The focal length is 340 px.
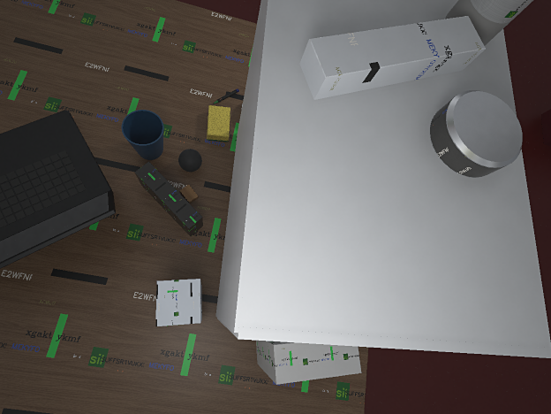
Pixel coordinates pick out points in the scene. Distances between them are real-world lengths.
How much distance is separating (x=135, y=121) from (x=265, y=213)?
2.035 feet

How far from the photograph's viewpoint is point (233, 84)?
3.159 feet

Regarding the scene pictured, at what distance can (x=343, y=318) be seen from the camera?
289 mm

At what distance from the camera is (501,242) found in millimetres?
341

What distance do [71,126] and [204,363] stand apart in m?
0.639

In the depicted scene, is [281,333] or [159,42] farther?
[159,42]

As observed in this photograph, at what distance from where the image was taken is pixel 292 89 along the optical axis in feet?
1.127

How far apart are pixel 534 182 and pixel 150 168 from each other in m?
2.327

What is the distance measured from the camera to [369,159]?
0.338 metres

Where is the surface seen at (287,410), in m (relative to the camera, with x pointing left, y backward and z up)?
(-0.026, -0.758, -0.451)

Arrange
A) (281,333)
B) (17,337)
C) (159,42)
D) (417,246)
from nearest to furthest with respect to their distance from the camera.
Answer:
(281,333) < (417,246) < (17,337) < (159,42)

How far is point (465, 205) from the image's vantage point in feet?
1.132

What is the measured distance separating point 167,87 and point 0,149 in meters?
0.413

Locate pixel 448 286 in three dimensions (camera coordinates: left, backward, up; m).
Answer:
(-0.160, -0.316, -0.073)

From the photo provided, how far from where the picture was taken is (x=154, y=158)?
2.798 ft

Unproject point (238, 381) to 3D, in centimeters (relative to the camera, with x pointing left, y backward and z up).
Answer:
(8.1, -75.5, -38.7)

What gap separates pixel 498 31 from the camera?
386 millimetres

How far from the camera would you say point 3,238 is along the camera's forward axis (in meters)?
0.734

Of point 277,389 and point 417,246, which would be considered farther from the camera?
point 277,389

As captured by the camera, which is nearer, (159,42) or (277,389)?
(277,389)

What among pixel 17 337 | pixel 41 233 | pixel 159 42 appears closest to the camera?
pixel 41 233

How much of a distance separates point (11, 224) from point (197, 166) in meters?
0.418

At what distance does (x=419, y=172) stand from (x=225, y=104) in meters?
0.703
